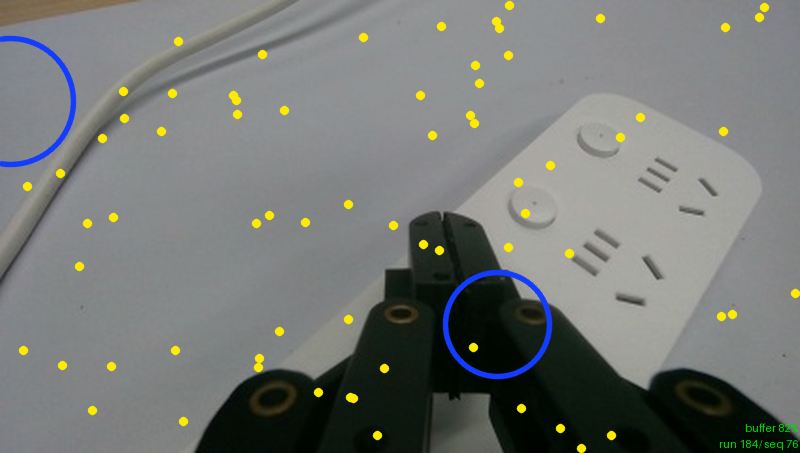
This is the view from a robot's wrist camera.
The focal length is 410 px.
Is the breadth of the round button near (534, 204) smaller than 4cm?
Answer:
Yes.
